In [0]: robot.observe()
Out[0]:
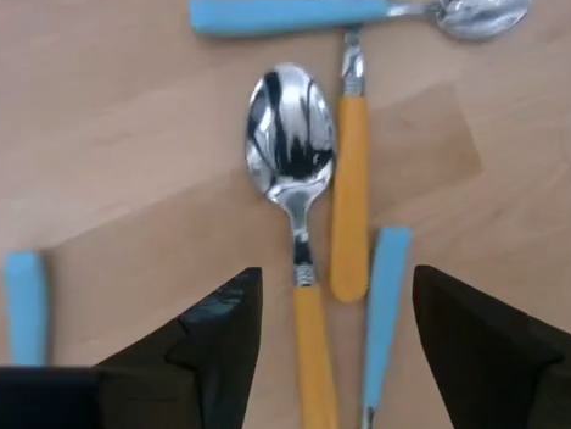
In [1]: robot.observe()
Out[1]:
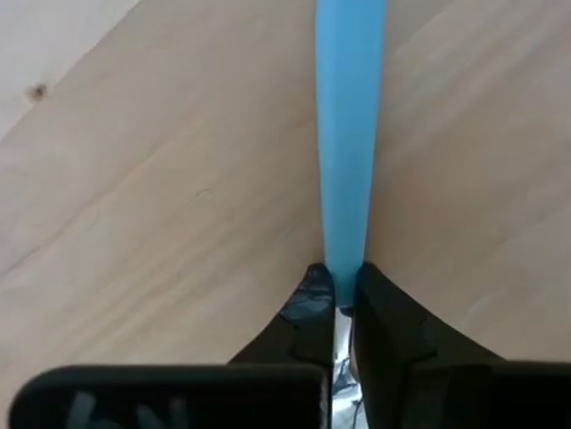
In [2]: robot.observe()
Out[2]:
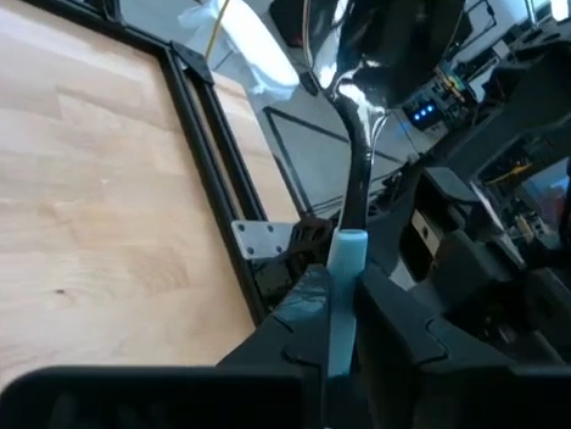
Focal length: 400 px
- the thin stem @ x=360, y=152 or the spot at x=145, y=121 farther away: The spot at x=145, y=121.
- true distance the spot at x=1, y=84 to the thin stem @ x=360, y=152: 39.2 centimeters.
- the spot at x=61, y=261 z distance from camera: 31.9 centimeters.
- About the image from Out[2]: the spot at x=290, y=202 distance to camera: 63.3 centimeters.
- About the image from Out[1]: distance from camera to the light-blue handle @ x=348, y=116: 8.7 centimeters.
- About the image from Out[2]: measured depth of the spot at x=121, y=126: 44.7 centimeters.
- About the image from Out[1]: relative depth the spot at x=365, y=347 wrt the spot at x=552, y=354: -3.1 centimeters.
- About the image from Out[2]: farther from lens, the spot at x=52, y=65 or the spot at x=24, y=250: The spot at x=52, y=65.
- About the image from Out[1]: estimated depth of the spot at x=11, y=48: 9.7 centimeters.
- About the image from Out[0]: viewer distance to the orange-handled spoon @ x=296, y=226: 18.6 centimeters.
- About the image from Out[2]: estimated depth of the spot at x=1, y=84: 36.2 centimeters.
